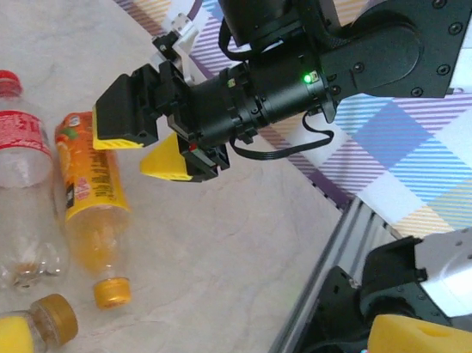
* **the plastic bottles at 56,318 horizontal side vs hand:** Left
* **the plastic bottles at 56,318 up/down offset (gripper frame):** 111 mm down
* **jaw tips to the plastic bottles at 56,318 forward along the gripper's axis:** 120 mm
